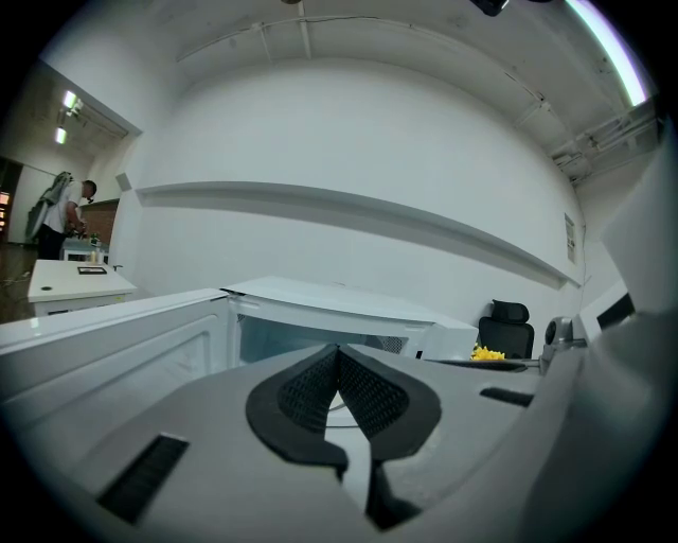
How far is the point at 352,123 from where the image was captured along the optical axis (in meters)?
0.81

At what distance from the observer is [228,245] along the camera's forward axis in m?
0.98

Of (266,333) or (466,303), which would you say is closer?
(266,333)

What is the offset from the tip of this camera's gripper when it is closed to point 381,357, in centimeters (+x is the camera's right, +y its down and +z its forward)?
(1.8, 0.0, -2.2)

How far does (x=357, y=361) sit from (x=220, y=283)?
4.058 ft

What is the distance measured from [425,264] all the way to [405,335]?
0.86m

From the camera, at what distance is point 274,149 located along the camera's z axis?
0.82 m

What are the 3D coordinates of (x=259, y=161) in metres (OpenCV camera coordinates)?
(-0.492, -0.671, 0.822)

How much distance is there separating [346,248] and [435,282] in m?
0.63

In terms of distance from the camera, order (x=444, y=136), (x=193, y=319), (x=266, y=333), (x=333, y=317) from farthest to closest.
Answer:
(x=444, y=136) → (x=266, y=333) → (x=333, y=317) → (x=193, y=319)

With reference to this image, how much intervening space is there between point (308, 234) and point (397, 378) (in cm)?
97.3

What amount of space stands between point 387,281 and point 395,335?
0.76 metres

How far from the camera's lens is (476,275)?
949 millimetres

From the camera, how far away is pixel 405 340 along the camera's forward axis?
0.838ft

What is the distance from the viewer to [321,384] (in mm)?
88

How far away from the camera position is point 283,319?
0.22 m

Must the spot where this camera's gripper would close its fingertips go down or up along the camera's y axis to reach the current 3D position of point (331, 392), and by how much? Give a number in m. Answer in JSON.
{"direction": "down", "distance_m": 0.034}

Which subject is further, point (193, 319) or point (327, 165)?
point (327, 165)

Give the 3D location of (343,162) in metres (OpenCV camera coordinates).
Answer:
(0.030, -0.613, 0.815)

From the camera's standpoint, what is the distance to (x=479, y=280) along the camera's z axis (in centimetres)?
94.8

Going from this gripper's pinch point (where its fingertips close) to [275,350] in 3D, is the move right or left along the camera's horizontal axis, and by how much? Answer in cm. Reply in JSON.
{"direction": "left", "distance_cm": 19.1}

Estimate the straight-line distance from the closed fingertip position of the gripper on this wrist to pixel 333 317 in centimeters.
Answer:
11.7

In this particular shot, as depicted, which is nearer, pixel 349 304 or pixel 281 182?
pixel 349 304

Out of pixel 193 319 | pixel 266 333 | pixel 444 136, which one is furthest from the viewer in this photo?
pixel 444 136

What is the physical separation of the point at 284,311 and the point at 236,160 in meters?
1.15

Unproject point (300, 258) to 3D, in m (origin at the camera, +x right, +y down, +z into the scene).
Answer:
(-0.238, -0.072, 0.978)

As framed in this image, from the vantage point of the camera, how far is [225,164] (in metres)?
0.82
